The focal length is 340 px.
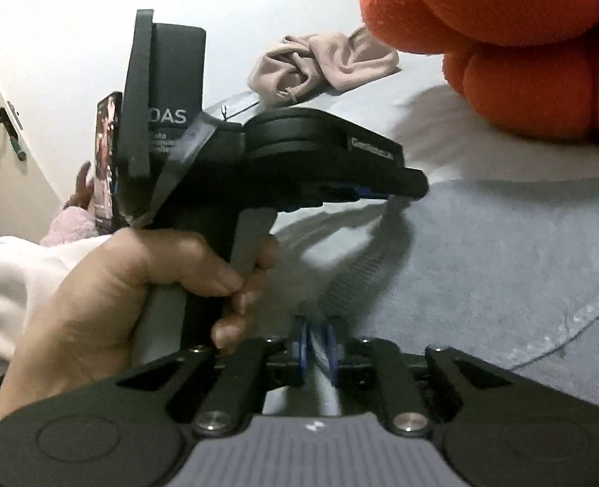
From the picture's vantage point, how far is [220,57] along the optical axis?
47.17 inches

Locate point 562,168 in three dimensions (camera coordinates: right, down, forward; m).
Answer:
(0.178, -0.051, 0.172)

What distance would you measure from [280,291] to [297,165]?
0.12 meters

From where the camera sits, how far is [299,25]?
1.21 m

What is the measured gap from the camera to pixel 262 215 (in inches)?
6.02

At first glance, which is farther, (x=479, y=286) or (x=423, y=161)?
(x=423, y=161)

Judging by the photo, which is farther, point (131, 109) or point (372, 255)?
point (372, 255)

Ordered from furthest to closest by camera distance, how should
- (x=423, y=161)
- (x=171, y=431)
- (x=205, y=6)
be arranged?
(x=205, y=6) → (x=423, y=161) → (x=171, y=431)

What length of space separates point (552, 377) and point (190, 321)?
0.484 feet

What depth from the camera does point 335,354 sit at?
3.78 inches

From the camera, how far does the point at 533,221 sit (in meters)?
0.15

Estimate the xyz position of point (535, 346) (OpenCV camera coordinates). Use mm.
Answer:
(95, 42, 106)

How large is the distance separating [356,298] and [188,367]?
4.55 inches

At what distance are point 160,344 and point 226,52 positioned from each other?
137.1 cm

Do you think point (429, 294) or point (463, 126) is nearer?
point (429, 294)

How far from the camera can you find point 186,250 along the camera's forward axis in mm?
121

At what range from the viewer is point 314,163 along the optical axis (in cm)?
10.4

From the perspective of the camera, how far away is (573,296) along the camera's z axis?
0.11m

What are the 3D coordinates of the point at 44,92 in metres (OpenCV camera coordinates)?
(-1.100, -0.643, 1.010)

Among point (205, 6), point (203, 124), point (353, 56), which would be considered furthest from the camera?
point (205, 6)

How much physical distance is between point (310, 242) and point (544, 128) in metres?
0.19

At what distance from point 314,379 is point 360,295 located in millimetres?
61

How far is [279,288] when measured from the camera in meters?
0.21
